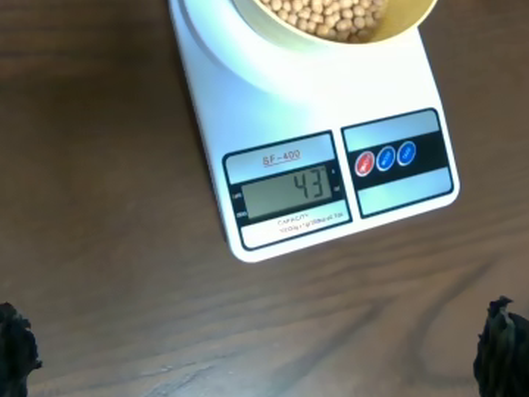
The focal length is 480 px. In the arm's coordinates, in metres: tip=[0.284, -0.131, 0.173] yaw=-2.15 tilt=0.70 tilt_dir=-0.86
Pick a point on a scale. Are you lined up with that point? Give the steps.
Scale: at (299, 127)
Going straight down, the gripper lands at: (182, 298)
Gap right in the image: about 0.060 m
Gap up in the image: about 0.096 m
Image right, in the arm's axes = (cos(yaw), sin(yaw)) = (cos(-2.15), sin(-2.15)) = (-0.547, -0.837)
Image up, in the arm's axes = (-sin(yaw), cos(yaw)) = (0.837, -0.547)
Move = gap right * image right + gap up * image up = 0.060 * (-0.547, -0.837) + 0.096 * (0.837, -0.547) = (0.048, -0.103) m
New position = tip + move = (0.284, -0.131) + (0.048, -0.103) = (0.332, -0.234) m
Length of the move = sqrt(0.048^2 + (-0.103)^2) = 0.114 m
Lined up (within 0.02 m)? 0.114 >= 0.02, so no
